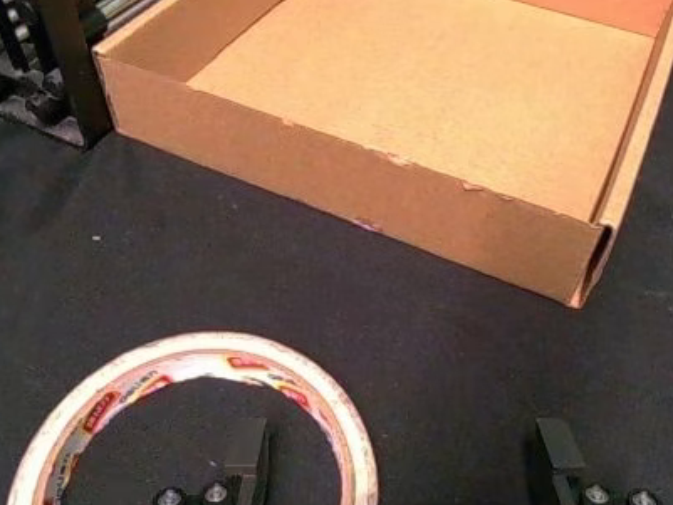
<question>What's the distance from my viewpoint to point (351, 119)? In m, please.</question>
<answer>About 0.283 m.</answer>
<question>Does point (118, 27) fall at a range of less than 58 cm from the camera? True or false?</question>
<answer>True.</answer>
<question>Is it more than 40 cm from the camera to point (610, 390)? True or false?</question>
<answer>False.</answer>
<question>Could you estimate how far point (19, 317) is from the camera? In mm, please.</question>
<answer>About 218 mm.</answer>
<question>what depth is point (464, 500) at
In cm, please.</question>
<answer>About 17.5 cm.</answer>
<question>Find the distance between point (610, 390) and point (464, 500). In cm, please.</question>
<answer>About 5.9 cm.</answer>
